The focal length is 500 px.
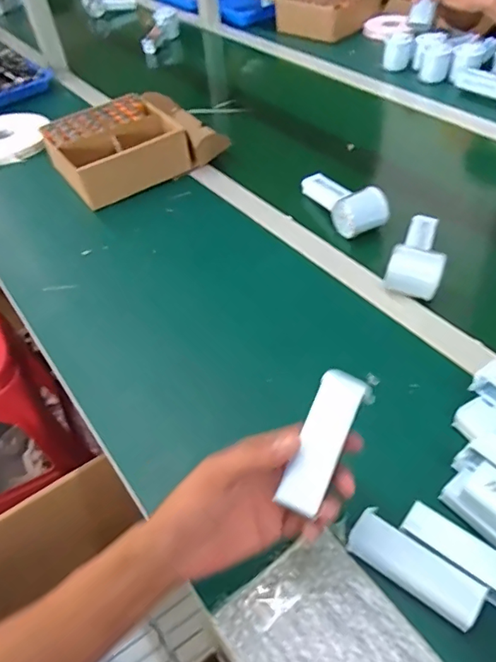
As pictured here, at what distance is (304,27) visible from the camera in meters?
1.26

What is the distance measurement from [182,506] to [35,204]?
25.87 inches

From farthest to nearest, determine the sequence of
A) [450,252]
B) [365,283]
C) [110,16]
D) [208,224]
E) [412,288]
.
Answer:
[450,252] > [110,16] > [208,224] > [365,283] > [412,288]

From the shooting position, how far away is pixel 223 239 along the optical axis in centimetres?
73.5

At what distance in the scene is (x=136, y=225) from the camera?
764 mm

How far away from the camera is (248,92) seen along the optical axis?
60.80 inches

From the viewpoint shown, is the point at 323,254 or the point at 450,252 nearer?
the point at 323,254

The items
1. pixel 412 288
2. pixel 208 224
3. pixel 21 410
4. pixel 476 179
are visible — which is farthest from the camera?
pixel 476 179

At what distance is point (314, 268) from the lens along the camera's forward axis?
0.69 meters

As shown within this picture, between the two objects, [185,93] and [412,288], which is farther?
[185,93]

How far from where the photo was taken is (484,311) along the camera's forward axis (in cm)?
143.1

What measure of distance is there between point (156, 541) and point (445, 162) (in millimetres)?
1653

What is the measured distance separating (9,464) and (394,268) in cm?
119.5

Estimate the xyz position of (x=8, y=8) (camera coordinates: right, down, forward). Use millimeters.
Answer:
(-757, -1019, 1580)

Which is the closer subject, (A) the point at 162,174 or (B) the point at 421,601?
(B) the point at 421,601

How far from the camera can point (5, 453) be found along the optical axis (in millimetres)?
1324

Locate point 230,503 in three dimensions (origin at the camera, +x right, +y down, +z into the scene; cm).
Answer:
(-1.3, 12.5, 36.3)

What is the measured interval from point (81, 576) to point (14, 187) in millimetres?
716

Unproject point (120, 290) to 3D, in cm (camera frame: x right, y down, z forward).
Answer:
(-17.5, -5.5, 68.8)

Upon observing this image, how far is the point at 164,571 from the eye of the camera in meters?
0.36

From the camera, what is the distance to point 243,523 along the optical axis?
37.0 cm

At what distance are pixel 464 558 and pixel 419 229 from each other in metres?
0.43

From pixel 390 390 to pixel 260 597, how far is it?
0.802 feet
